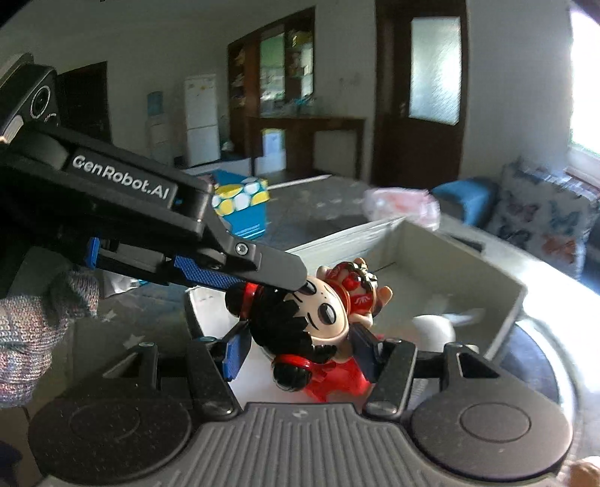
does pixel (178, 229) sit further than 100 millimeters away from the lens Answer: No
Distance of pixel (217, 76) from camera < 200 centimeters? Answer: No
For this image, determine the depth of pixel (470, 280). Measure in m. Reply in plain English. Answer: The estimated depth of pixel (470, 280) from the camera is 0.268 meters.
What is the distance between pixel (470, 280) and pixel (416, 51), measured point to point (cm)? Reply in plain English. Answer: The distance separating pixel (470, 280) and pixel (416, 51) is roughly 254.7 centimeters.
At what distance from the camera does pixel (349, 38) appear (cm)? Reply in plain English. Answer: The distance between the lens and pixel (349, 38) is 197.4 centimeters.
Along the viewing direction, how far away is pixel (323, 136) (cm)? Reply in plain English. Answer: The range from the camera to pixel (323, 136) is 268.4 centimeters.
